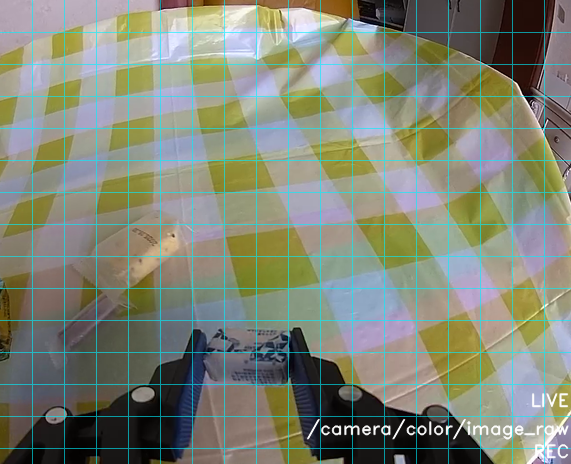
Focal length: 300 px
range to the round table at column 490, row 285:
22.2 cm
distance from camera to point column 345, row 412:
6.9 cm
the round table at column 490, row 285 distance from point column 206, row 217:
25.9 cm
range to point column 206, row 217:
23.7 cm
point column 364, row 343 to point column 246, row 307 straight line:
7.9 cm
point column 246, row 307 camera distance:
18.3 cm
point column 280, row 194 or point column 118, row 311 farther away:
point column 280, row 194
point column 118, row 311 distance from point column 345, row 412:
15.8 cm
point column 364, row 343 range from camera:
17.4 cm
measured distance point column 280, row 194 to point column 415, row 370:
18.3 cm
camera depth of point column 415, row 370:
16.3 cm
